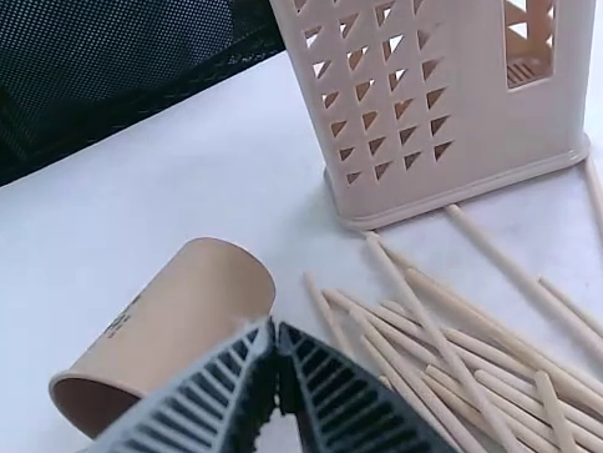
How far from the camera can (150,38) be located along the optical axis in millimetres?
638

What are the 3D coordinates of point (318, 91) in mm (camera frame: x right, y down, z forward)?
(7, -60, 249)

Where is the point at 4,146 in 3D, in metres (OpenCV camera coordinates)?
(-0.367, -0.099, 0.703)

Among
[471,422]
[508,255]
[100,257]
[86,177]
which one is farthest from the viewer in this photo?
[86,177]

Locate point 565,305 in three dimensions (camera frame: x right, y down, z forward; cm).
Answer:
(11.7, 3.5, 24.8)

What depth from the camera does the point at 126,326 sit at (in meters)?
0.220

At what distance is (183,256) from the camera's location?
258mm

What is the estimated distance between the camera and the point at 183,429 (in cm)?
9.4

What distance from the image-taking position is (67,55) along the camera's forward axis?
24.70 inches

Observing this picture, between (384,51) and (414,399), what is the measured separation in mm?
147

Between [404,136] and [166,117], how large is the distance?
23.5 centimetres

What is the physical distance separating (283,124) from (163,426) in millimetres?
323

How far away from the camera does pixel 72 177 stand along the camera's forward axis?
42.7 centimetres

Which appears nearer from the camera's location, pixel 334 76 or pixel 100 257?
pixel 334 76

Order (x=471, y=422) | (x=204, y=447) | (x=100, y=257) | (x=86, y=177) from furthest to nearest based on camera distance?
(x=86, y=177), (x=100, y=257), (x=471, y=422), (x=204, y=447)

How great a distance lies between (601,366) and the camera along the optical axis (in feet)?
0.741

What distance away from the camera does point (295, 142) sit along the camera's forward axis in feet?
1.249

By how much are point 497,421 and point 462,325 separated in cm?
4.8

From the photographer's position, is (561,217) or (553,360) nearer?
(553,360)

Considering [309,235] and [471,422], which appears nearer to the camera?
[471,422]

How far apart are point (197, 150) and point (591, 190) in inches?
10.07

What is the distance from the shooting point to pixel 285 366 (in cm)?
12.0

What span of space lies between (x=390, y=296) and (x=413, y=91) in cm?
9.8
